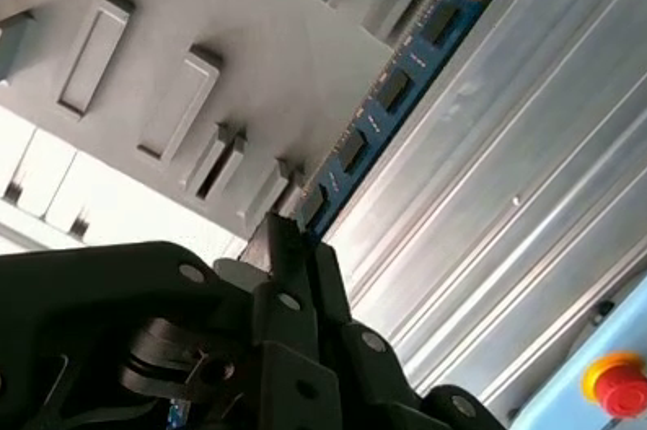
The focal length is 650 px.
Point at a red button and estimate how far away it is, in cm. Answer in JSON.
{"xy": [626, 391], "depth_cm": 34.9}
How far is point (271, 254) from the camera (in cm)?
15.1
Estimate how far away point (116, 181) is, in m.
0.349
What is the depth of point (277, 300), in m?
0.127
